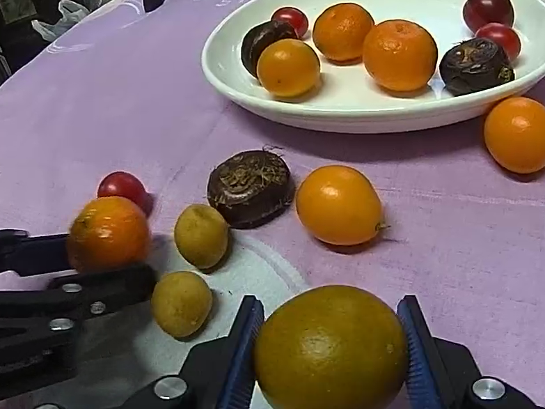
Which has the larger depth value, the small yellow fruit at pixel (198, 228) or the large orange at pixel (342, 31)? The large orange.
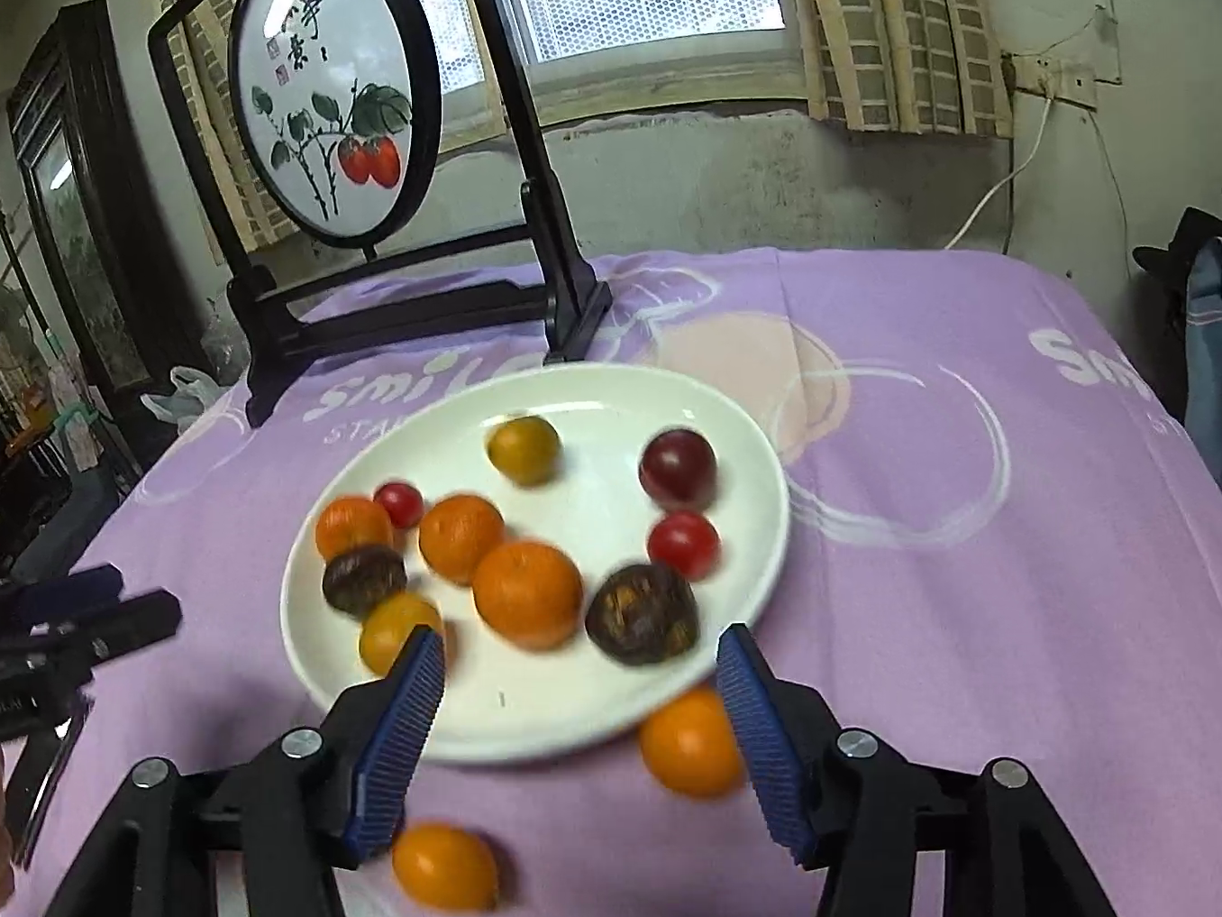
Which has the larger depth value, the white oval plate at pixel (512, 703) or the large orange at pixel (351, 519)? The large orange.
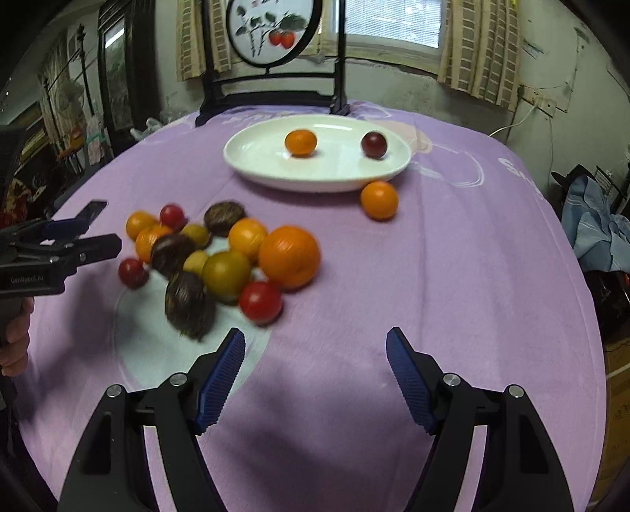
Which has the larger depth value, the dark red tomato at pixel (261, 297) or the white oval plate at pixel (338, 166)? The white oval plate.
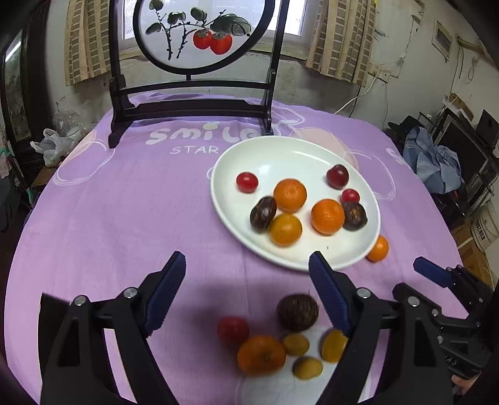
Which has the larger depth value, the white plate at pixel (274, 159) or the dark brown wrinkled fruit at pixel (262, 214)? The white plate.
